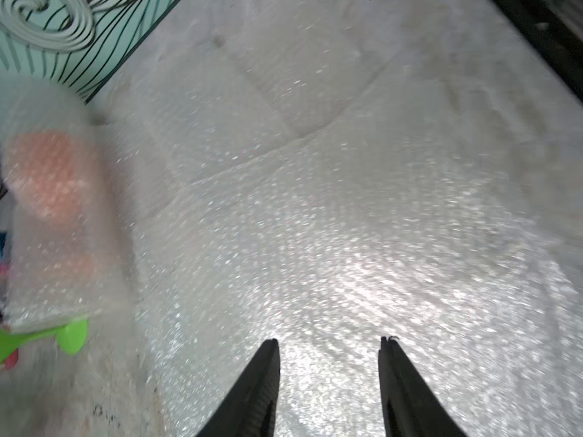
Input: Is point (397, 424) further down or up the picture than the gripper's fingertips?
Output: down
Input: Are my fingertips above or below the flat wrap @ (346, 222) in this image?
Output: below
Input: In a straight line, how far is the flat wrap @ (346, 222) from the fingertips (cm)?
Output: about 15.8 cm
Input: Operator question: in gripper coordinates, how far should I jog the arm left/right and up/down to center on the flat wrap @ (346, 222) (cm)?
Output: 2.3 cm to the right, 3.1 cm down
